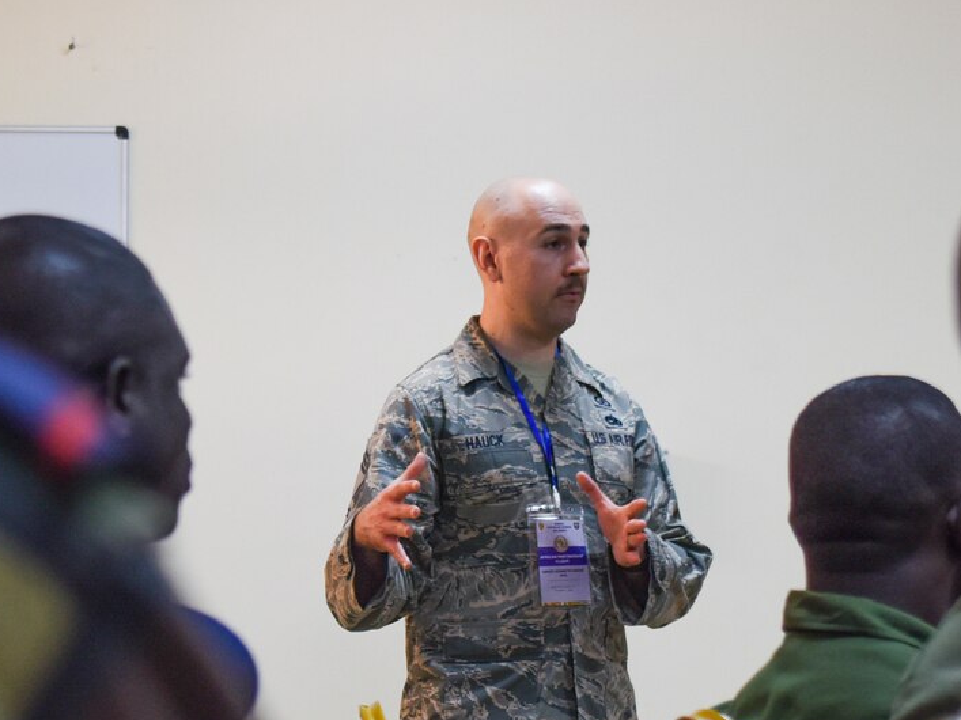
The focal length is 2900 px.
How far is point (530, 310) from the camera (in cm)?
467.9
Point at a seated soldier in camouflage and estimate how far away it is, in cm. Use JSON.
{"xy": [862, 597], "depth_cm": 323.0}
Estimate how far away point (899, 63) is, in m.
5.547
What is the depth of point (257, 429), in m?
5.498
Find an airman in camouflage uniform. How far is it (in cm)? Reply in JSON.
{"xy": [506, 648], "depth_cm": 451.8}
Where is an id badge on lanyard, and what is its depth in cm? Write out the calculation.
Location: (552, 518)
Edge pixels: (503, 355), (574, 605)
Size in pixels = sqrt((574 - 503)^2 + (605 - 355)^2) = 260 px
Actual size ≈ 40.3 cm
Depth = focal length * actual size / size in pixels = 2900 * 40.3 / 260 = 449.5 cm
